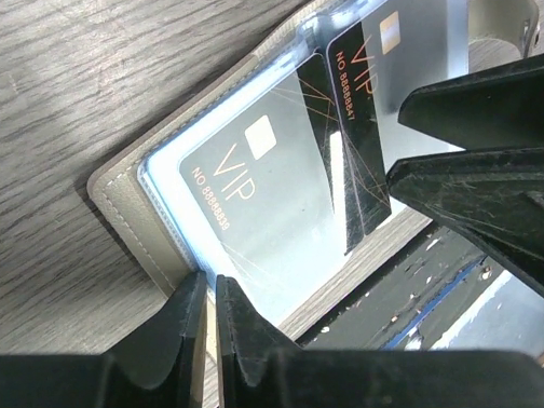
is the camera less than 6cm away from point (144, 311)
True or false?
False.
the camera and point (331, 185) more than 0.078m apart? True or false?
True.
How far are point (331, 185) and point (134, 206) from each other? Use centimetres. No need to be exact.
7cm.
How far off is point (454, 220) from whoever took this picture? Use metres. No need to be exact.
0.15m.
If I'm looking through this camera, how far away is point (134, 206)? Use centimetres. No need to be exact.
12cm.
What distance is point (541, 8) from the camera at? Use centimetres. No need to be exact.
26cm.
